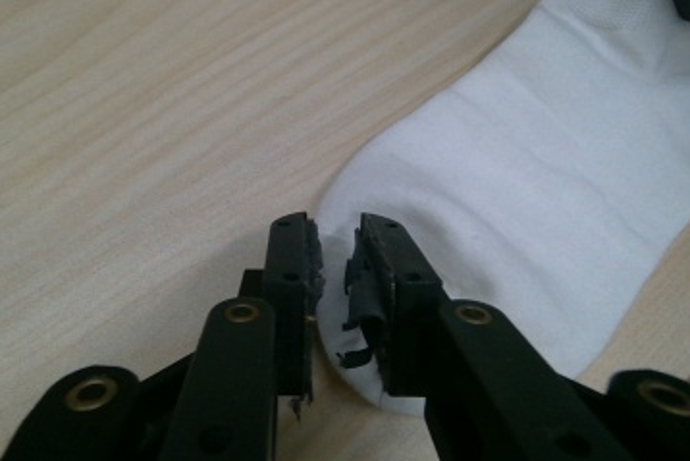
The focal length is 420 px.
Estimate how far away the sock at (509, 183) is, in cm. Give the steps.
Real size ≈ 8.5 cm
Edge pixels: (438, 96), (620, 318)
Size in the image = √((620 - 438)² + (318 - 96)²) = 287 px
Depth = focal length × real size / size in the image = 420 × 8.5 / 287 = 12.4 cm
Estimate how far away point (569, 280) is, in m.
0.12
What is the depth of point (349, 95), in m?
0.13
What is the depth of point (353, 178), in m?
0.12
